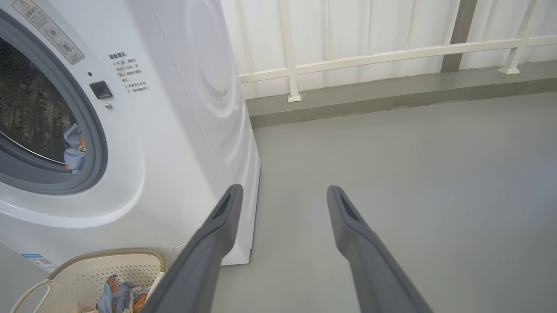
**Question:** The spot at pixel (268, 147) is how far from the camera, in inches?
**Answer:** 37.0 inches

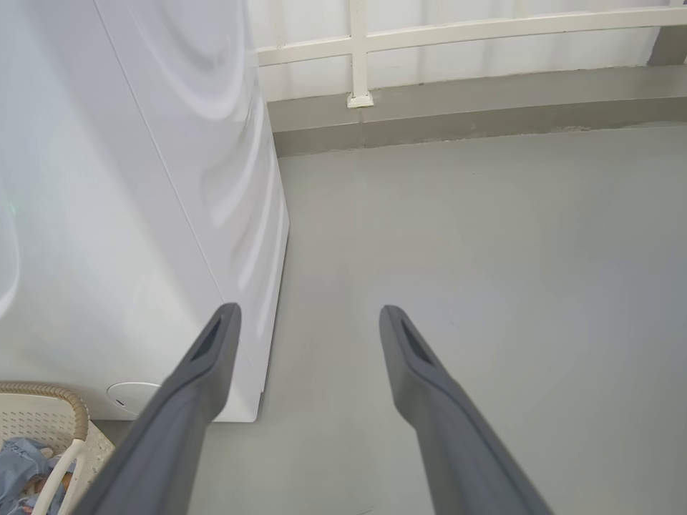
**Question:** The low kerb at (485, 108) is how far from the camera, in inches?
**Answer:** 35.6 inches

